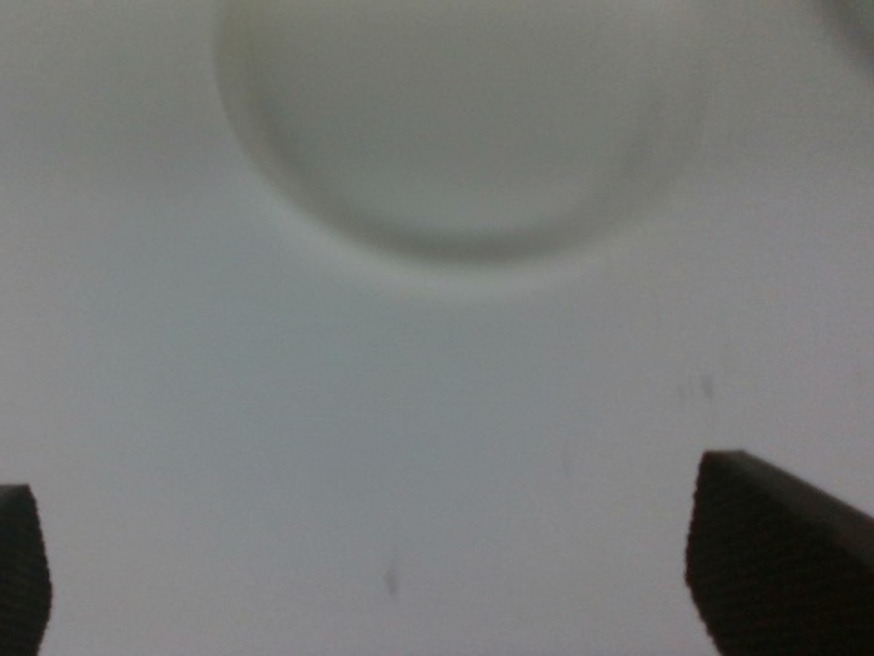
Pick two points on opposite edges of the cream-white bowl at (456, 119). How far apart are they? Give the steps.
Real span ≈ 16.4 cm
Edge pixels: (243, 143), (689, 143)
Span in pixels = 689 − 243 = 446 px
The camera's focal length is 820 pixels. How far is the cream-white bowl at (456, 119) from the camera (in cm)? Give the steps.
Depth = focal length × real span / span in pixels = 820 × 16.4 / 446 = 30.2 cm
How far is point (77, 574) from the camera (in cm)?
27.4
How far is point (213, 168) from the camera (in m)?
0.297
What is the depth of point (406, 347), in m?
0.290
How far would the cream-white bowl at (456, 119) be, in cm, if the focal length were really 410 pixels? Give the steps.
Depth = focal length × real span / span in pixels = 410 × 16.4 / 446 = 15.1 cm
